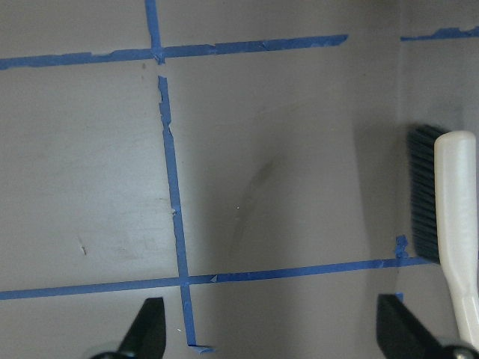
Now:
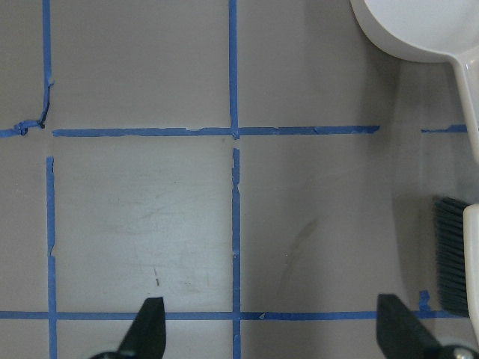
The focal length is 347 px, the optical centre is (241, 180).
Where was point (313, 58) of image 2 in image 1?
out of view
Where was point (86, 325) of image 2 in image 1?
[6, 305]
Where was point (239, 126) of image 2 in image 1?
[162, 45]
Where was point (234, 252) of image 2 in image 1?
[173, 209]
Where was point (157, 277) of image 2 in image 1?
[83, 245]
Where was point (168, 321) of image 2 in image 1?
[104, 293]
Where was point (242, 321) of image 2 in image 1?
[191, 286]
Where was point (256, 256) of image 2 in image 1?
[201, 211]
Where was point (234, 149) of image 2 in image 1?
[160, 78]
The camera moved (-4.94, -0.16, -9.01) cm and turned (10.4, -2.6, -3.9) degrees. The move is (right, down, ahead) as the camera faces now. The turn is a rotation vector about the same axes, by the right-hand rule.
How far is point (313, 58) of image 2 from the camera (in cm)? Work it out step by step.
Same point in image 1: out of view, so can't triangulate
Estimated depth ≈ 44.0 cm
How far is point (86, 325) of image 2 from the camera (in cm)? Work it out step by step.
Same point in image 1: (6, 305)
Lens distortion: small
With the camera's turn undone = (6, 305) rotated by (-10.4, 2.6, 3.9) degrees = (0, 359)
Disparity in x = 0 - 86 = -86 px
Pixels from centre = 0 - 241 = -241 px
Depth = (focal length · move right - pixels from centre · move ahead) / disparity = (347 · (-4.94) - (-241) · (-9.01)) / (-86) = (-1714.18 - 2171.41) / (-86) = -3885.59 / (-86) = 45.2 cm
